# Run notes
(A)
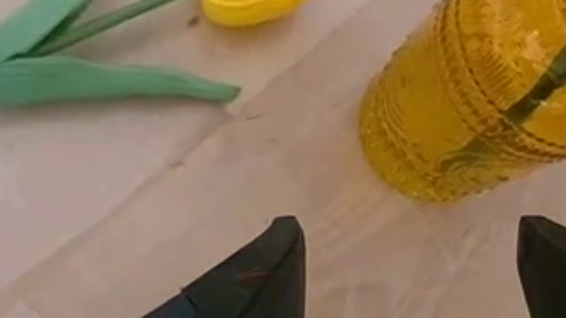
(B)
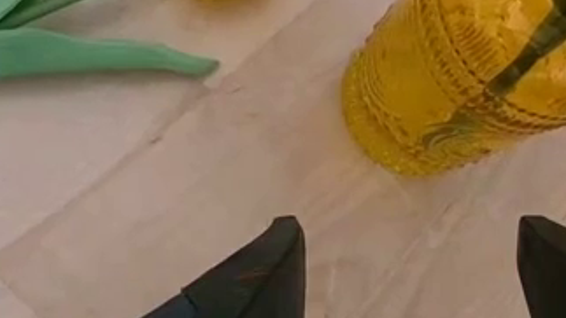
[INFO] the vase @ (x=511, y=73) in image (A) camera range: 14 centimetres
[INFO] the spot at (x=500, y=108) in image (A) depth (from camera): 14 centimetres
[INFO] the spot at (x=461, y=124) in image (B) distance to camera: 16 centimetres
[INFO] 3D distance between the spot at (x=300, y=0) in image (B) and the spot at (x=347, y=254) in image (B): 10 centimetres
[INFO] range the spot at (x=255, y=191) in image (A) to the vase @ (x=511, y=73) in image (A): 11 centimetres
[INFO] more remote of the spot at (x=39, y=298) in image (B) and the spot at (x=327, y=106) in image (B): the spot at (x=327, y=106) in image (B)
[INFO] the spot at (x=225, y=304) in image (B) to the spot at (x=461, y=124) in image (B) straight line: 11 centimetres
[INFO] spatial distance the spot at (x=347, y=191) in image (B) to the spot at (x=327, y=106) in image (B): 3 centimetres
